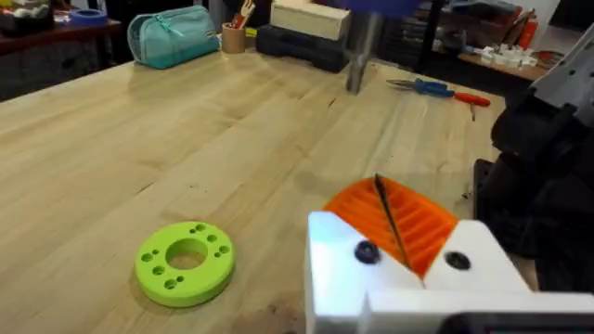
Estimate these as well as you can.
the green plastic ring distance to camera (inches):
11.5
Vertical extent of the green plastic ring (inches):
0.7
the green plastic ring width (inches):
3.4
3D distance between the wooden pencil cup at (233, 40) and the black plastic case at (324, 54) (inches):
8.8
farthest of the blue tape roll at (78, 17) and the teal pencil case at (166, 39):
blue tape roll
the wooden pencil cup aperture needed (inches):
2.2
